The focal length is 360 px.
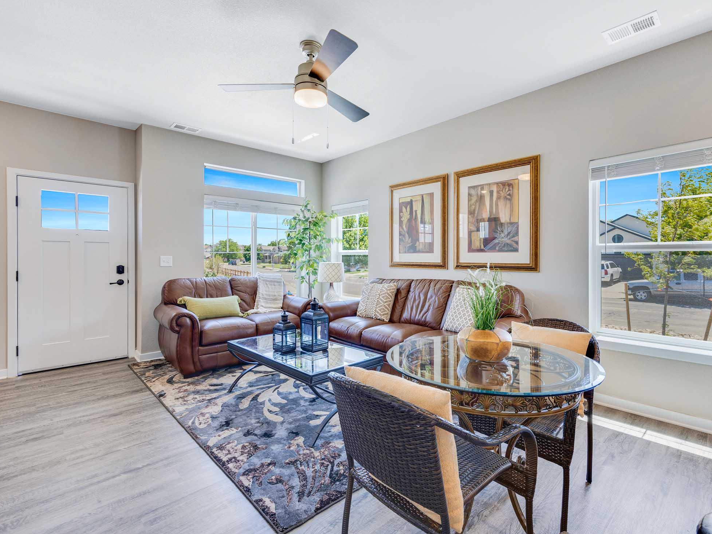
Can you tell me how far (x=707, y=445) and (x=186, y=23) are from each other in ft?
14.5

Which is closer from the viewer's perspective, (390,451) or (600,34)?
(390,451)

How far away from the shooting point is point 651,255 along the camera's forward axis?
8.99 feet

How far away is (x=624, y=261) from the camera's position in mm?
2863

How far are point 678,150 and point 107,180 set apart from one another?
5.63 meters

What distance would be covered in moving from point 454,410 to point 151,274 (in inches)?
165

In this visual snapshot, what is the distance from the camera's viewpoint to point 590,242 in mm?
2987

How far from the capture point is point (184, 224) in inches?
185

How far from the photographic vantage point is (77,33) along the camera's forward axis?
8.54 ft

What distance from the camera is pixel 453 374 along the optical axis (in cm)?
158

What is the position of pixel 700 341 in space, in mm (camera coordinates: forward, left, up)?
(2511, -2519, -544)

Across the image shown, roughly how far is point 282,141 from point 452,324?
3290mm

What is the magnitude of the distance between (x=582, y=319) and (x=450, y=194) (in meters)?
1.88

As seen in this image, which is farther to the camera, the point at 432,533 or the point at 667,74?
the point at 667,74

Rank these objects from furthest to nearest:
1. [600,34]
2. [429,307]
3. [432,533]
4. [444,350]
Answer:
[429,307] → [600,34] → [444,350] → [432,533]

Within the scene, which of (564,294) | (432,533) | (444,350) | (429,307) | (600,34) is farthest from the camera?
(429,307)

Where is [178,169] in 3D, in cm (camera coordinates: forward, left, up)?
(464, 220, 123)

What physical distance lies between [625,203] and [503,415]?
245cm

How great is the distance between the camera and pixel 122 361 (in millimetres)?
4484

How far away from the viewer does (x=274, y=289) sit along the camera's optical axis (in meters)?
4.97

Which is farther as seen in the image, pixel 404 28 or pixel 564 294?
pixel 564 294

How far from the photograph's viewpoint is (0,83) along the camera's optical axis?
3.44m

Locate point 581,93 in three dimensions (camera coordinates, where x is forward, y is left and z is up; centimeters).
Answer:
(298, -194, 149)
